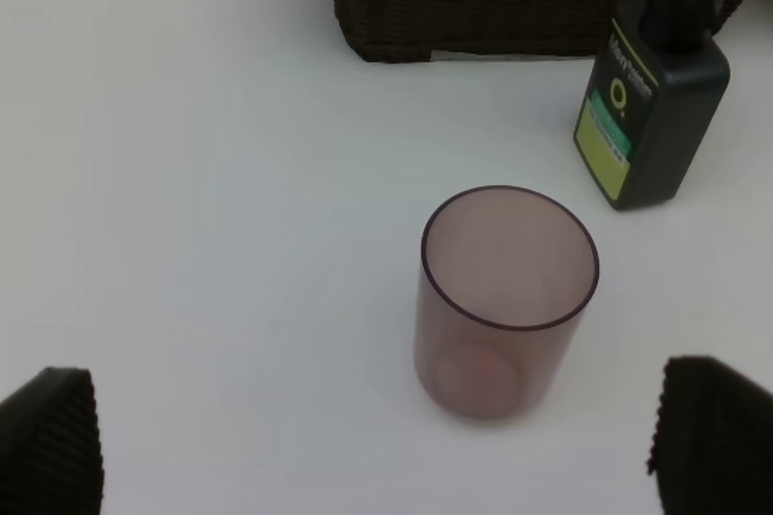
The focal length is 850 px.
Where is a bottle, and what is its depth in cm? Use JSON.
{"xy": [659, 82], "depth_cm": 39.3}
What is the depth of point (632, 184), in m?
0.445
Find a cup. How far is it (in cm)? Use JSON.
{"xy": [510, 268], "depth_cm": 38.2}
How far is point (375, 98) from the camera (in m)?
0.517
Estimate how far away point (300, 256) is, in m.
0.438
